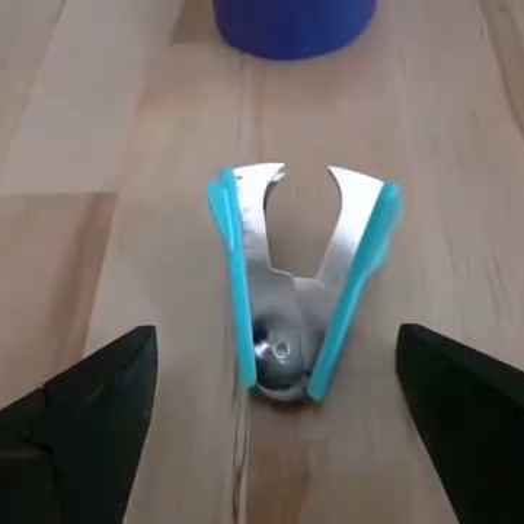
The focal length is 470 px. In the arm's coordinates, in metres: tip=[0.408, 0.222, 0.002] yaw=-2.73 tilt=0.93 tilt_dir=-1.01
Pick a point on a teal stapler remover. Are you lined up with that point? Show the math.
Teal stapler remover: at (302, 284)
Spot straight below the gripper: (287, 342)
Offset right in the picture ≈ 0.005 m
Offset up in the picture ≈ 0.013 m
Picture right, in the arm's axes = (cos(yaw), sin(yaw)) = (cos(-2.73), sin(-2.73)) = (-0.916, -0.400)
Picture up, in the arm's axes = (-sin(yaw), cos(yaw)) = (0.400, -0.916)
Move = offset right * picture right + offset up * picture up = 0.005 * (-0.916, -0.400) + 0.013 * (0.400, -0.916) = (0.001, -0.014) m
Goal = tip + move = (0.408, 0.222) + (0.001, -0.014) = (0.409, 0.208) m
Length of the move = sqrt(0.001^2 + (-0.014)^2) = 0.014 m
Lined up (within 0.02 m)? 0.014 < 0.02, so yes
